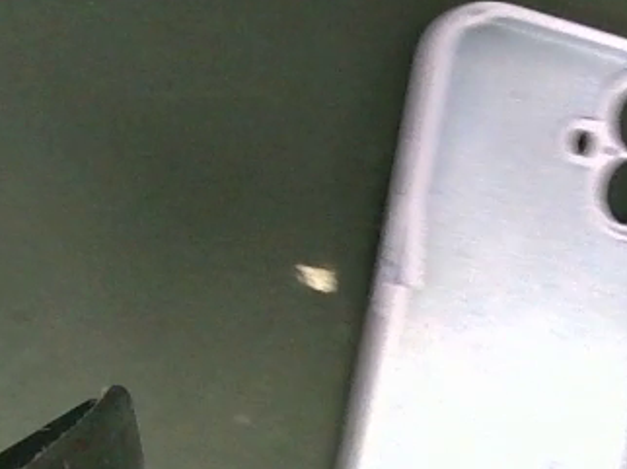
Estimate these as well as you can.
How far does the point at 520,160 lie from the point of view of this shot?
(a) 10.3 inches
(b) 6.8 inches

b

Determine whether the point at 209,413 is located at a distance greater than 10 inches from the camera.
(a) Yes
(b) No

b

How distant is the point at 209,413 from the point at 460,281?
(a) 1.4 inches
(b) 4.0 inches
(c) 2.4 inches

c

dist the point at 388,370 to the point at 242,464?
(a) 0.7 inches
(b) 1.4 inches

b

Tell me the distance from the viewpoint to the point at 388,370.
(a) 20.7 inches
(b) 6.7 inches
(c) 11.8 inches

b

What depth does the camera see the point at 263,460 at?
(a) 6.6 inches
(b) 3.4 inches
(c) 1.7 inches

a

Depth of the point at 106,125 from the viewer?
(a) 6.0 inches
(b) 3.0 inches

a

